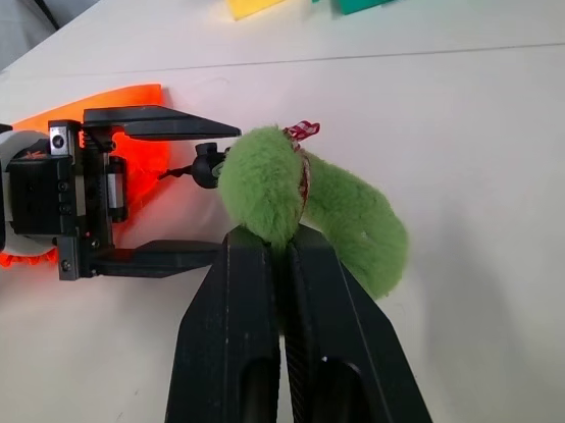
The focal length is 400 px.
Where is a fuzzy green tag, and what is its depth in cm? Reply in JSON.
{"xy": [315, 206], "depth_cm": 10.9}
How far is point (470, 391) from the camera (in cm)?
13.8
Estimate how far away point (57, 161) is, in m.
0.17
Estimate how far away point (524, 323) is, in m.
0.15
